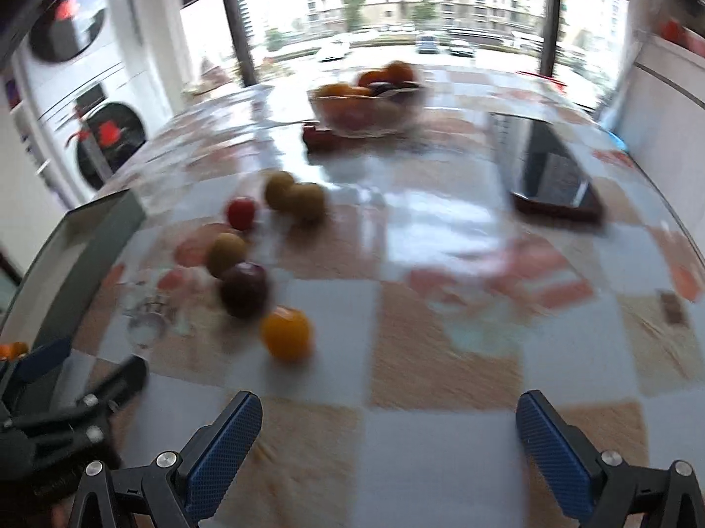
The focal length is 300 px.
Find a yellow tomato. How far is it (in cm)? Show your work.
Position in the image: (285, 334)
Edge pixels: (286, 307), (286, 363)
Size in pixels = 363 - 307 = 56 px
Real size ≈ 2.4 cm
Depth = focal length · real size / size in pixels = 300 · 2.4 / 56 = 12.9 cm
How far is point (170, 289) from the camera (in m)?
0.160
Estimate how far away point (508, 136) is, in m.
0.218
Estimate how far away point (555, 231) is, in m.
0.163
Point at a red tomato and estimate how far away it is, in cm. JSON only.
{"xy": [241, 213], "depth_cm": 17.0}
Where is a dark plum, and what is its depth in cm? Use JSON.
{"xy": [244, 289], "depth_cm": 13.1}
